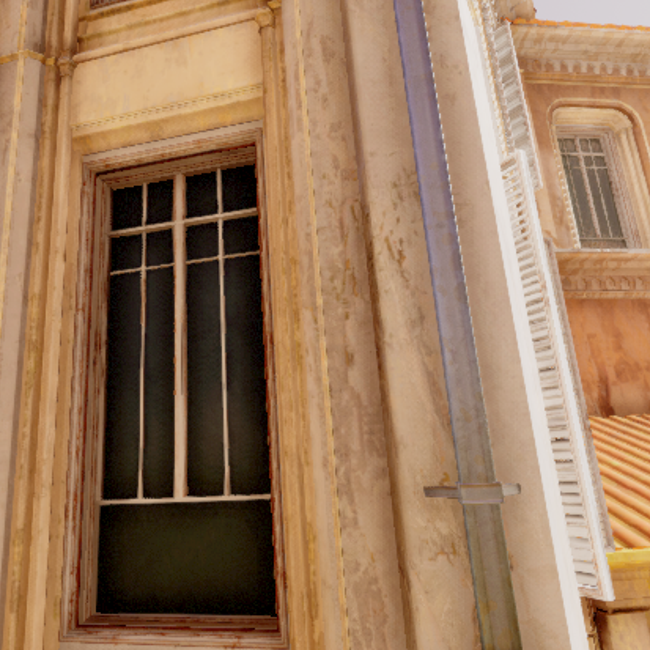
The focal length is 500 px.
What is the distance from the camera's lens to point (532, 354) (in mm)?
2559

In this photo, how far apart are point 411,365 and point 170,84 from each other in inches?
87.0

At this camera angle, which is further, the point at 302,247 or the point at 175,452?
the point at 175,452

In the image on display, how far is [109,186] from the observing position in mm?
3108

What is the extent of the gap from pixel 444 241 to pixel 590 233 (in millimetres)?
8276

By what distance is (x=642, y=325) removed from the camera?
8422mm

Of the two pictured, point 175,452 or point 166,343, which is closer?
point 175,452

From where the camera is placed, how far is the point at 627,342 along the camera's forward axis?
827cm

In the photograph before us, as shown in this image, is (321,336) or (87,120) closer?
(321,336)

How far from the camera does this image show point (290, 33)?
8.96ft

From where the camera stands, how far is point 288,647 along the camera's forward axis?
2.18 metres

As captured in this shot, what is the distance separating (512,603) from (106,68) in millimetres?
3446

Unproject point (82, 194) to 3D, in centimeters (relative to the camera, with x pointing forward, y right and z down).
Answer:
(294, -149, -80)

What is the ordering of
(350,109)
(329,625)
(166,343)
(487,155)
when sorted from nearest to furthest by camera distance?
(329,625), (487,155), (350,109), (166,343)

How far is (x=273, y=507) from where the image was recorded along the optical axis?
2399 millimetres

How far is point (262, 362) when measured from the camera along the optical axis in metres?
2.74

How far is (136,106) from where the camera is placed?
2.94m

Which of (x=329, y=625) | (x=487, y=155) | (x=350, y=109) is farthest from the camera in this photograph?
(x=350, y=109)

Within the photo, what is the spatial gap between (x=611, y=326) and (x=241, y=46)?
7.36 meters

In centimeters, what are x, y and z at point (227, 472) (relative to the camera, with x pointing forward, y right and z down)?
(258, -52, 78)

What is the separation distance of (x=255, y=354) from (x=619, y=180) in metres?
8.95

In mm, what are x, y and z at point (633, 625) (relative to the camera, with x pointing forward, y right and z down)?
(4539, 2562, 2548)

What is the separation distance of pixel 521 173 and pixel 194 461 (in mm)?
2610
